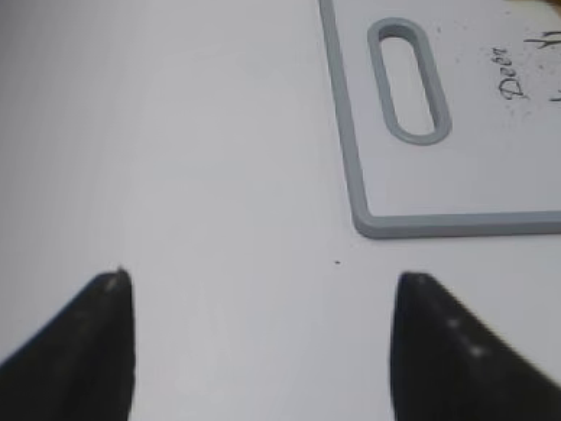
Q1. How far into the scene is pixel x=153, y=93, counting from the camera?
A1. It's about 454 mm away.

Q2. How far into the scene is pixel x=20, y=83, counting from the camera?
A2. It's about 457 mm away.

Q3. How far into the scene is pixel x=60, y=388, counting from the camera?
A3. It's about 84 mm away.

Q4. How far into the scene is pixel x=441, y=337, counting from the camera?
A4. It's about 97 mm away.

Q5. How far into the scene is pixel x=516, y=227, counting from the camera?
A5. It's about 401 mm away.

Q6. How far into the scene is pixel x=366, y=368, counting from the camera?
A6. It's about 357 mm away.

